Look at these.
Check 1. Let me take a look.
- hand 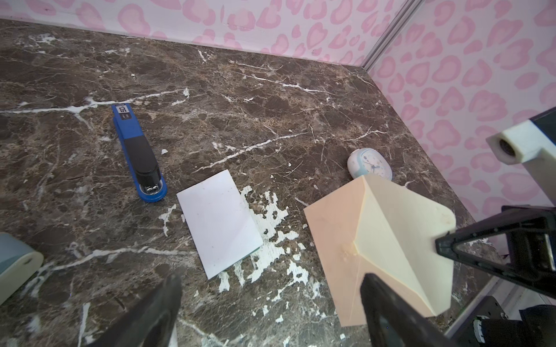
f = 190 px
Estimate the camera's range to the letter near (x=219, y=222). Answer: 28.7 centimetres
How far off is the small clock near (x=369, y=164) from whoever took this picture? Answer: 44.3 centimetres
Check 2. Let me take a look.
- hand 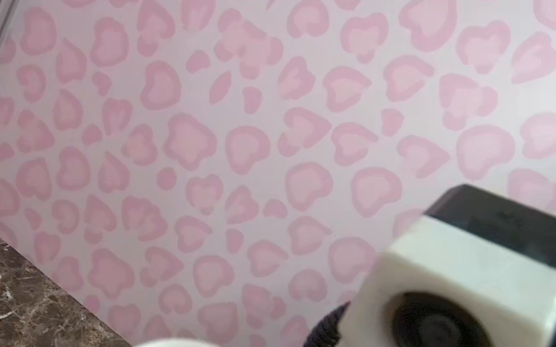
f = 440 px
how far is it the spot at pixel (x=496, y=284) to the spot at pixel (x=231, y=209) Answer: 63.5 centimetres
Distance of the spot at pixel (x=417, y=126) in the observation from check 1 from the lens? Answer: 68.7 centimetres
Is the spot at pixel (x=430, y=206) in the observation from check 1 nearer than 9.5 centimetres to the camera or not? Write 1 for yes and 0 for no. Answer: 0
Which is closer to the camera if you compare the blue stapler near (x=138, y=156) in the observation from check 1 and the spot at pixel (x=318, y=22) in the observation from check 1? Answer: the blue stapler near (x=138, y=156) in the observation from check 1
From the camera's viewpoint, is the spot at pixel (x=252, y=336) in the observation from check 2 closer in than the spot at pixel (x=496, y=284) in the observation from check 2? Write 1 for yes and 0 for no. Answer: 0
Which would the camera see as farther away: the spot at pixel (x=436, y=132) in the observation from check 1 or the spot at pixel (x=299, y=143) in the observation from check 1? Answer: the spot at pixel (x=436, y=132) in the observation from check 1
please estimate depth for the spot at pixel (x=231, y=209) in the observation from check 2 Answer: 72.1 centimetres
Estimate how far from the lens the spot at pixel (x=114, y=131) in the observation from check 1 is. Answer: 30.8 centimetres
